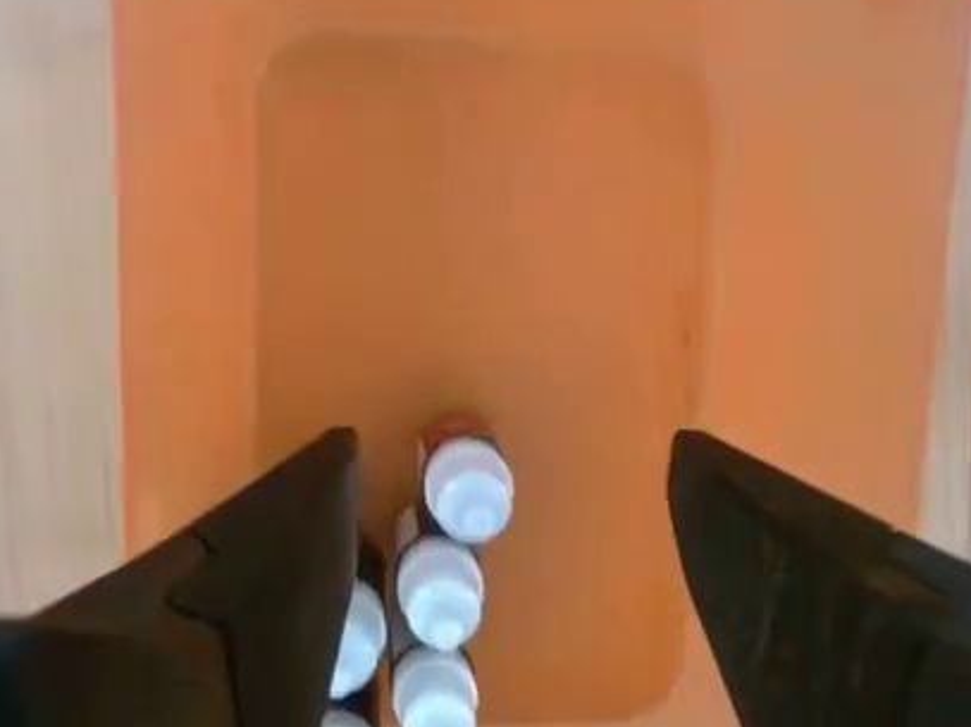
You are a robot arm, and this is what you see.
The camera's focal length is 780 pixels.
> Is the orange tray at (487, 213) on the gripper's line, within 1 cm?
No.
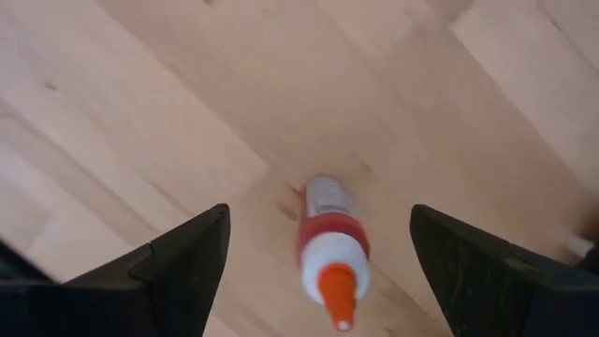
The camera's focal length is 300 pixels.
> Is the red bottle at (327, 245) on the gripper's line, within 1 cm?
No.
